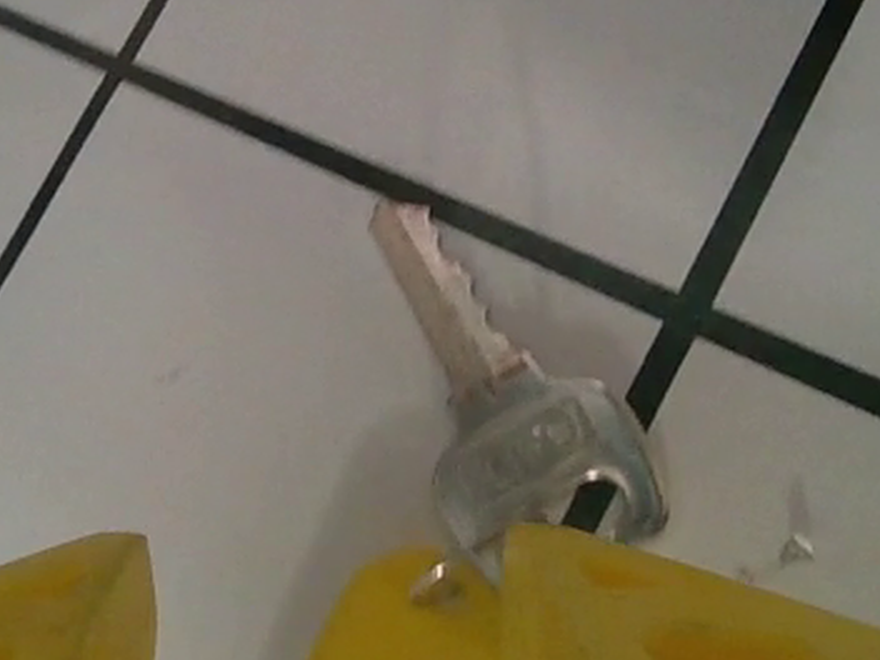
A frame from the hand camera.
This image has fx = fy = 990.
To bring the tool in line with the key located at x=536, y=436, nudge it right.
The axial distance from the jaws to the key located at x=536, y=436 is 2.3 centimeters.
